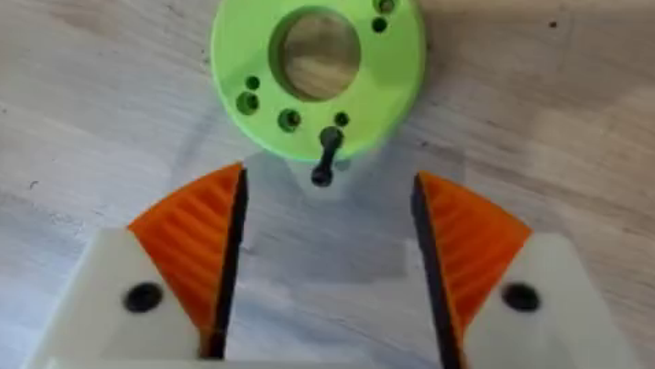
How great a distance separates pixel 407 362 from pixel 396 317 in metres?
0.024

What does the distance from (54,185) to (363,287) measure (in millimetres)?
162

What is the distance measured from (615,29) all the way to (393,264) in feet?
0.446

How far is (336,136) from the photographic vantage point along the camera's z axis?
0.205 metres

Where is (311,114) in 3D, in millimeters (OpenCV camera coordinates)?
(-7, -29, 208)

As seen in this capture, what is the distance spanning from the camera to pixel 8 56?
0.786ft

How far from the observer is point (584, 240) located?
0.731ft

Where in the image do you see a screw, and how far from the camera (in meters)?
(325, 157), 0.202 meters

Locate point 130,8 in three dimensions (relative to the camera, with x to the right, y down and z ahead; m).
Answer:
(-0.090, -0.080, 0.227)

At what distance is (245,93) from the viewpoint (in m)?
0.212

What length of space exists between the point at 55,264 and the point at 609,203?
26.8cm

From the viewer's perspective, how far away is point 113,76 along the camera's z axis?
9.24 inches

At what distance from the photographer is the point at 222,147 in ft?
0.769

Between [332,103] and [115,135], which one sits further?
[115,135]

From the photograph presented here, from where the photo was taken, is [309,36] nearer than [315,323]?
Yes

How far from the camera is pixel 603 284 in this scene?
22.6 centimetres

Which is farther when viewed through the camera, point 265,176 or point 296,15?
point 265,176

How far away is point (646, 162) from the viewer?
213 millimetres
